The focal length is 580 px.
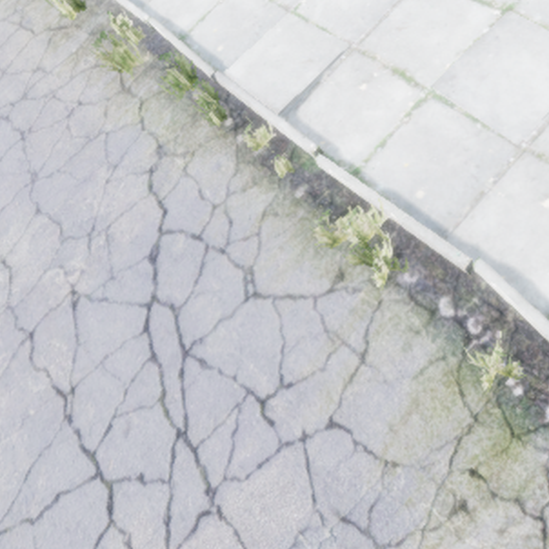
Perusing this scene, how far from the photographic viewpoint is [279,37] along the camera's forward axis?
570 cm

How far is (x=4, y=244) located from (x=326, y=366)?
155 inches

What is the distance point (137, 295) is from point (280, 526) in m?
2.31

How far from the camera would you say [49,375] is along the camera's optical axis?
5.53 m

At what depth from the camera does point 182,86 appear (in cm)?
602

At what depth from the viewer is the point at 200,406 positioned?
472 centimetres

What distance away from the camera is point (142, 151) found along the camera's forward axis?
238 inches

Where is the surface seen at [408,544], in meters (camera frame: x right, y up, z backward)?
(0.84, -1.60, -3.72)

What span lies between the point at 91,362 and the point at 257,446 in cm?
179

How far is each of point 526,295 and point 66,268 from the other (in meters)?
4.23

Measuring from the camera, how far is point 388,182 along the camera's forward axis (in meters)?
4.60

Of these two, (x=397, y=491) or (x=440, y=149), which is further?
(x=440, y=149)

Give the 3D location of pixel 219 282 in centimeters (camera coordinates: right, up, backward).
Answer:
(-43, -4, -503)

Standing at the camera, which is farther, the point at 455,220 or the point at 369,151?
the point at 369,151

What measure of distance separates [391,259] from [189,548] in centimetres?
240

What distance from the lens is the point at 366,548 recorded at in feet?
12.6

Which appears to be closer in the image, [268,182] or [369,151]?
[369,151]

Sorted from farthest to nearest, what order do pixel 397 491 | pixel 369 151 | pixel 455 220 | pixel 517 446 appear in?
pixel 369 151 > pixel 455 220 > pixel 397 491 > pixel 517 446

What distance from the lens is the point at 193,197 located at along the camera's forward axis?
551 centimetres

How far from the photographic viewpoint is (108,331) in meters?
5.40

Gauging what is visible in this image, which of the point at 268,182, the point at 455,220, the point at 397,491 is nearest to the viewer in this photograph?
the point at 397,491

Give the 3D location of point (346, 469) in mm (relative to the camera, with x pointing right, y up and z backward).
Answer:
(503, -1258, -4035)

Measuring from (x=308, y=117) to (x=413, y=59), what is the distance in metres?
1.09
